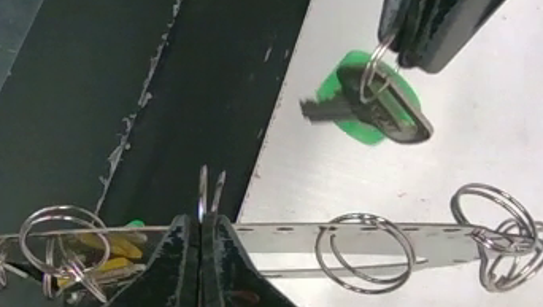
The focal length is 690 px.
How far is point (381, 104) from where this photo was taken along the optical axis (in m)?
0.171

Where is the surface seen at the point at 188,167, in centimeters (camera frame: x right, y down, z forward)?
(-4.0, 0.7, 32.4)

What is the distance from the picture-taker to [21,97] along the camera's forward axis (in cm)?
32.3

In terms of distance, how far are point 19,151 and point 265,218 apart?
0.395 ft

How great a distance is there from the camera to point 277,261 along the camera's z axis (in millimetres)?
318

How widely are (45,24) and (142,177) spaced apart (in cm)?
9.4

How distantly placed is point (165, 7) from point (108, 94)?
55mm

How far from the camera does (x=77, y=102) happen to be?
32.6 centimetres

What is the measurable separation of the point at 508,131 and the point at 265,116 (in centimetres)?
12.0

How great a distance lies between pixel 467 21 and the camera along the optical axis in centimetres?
14.7

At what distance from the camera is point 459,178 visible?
0.339 metres

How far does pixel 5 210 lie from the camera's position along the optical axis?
1.005ft

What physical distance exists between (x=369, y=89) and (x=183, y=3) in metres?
0.201

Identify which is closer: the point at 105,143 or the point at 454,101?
the point at 105,143

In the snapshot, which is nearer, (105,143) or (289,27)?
(105,143)

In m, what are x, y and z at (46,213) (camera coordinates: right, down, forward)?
(-0.104, 0.028, 0.307)

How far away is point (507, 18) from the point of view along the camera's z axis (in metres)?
0.368

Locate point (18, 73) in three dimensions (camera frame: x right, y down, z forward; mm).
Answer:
(-125, -39, 326)

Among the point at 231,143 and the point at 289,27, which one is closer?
the point at 231,143

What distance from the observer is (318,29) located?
0.353m

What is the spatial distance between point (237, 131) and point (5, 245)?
0.120 meters
